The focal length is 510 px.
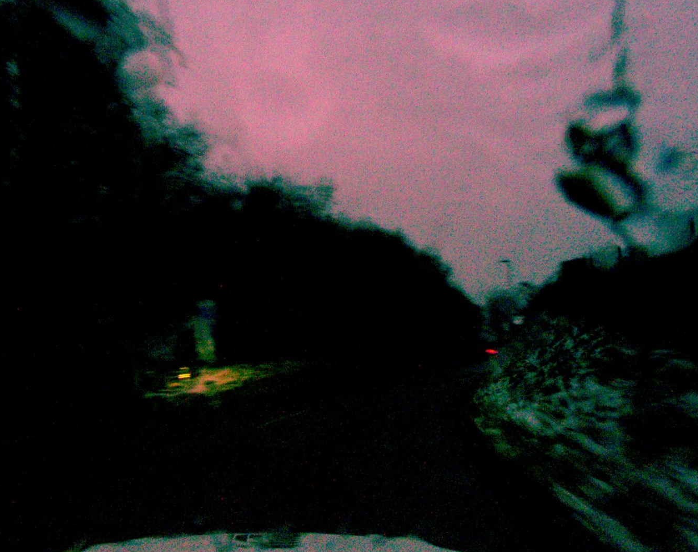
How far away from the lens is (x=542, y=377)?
1192 centimetres

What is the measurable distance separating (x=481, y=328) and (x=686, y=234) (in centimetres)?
2700

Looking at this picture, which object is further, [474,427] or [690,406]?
[474,427]

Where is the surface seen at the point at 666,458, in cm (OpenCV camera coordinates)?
(283, 170, 510)

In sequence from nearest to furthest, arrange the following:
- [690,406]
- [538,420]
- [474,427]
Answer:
[690,406] < [538,420] < [474,427]

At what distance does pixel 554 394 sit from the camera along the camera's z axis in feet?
31.5

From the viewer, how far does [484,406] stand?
996 centimetres

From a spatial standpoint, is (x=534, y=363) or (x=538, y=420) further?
(x=534, y=363)

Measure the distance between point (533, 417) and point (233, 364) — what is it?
11.0 m

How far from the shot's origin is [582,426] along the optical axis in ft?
23.0

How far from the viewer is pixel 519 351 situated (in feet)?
63.6

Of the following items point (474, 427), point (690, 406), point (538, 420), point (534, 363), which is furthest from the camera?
point (534, 363)

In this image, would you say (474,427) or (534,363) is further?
(534,363)

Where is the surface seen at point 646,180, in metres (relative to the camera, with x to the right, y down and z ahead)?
(3.38, -1.04, 6.98)

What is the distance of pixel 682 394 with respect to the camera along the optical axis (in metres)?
6.42

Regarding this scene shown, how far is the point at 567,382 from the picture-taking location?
383 inches

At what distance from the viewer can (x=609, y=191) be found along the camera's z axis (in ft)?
21.8

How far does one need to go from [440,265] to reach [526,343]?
2755 centimetres

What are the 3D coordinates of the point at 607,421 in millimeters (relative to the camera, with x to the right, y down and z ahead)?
(3150, 1862, 6926)

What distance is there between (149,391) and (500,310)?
3128cm

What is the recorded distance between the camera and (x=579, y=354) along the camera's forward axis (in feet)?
38.3

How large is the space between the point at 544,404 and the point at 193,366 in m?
9.30

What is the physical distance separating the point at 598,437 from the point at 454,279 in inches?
1838
